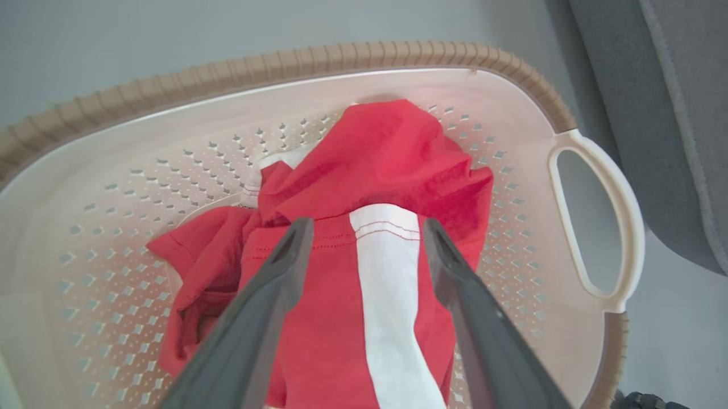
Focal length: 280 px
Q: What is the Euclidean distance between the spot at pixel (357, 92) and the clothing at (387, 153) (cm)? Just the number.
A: 3.8
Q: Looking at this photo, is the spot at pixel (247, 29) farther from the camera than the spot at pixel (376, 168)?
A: yep
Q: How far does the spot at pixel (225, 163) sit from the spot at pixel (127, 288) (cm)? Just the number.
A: 8.8
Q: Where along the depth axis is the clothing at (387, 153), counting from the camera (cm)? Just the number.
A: 15.2
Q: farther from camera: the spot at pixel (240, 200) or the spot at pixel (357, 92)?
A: spot at pixel (240, 200)
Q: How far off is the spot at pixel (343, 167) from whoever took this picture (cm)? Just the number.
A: 15.7
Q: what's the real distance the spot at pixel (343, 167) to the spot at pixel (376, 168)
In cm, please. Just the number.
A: 2.1
